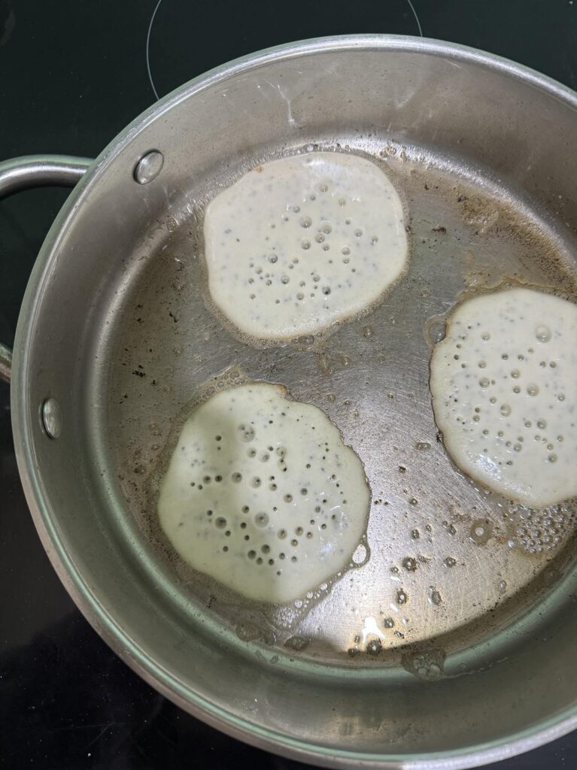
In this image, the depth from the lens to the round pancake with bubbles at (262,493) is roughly 37.3 centimetres.
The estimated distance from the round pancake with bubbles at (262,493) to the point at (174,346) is 8.2 centimetres.
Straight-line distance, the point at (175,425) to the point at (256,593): 8.5 centimetres.
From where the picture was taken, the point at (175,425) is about 38.1 centimetres away.
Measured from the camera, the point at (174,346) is 39.2 centimetres away.
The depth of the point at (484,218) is 41.0 centimetres.
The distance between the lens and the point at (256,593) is 36.6 centimetres.
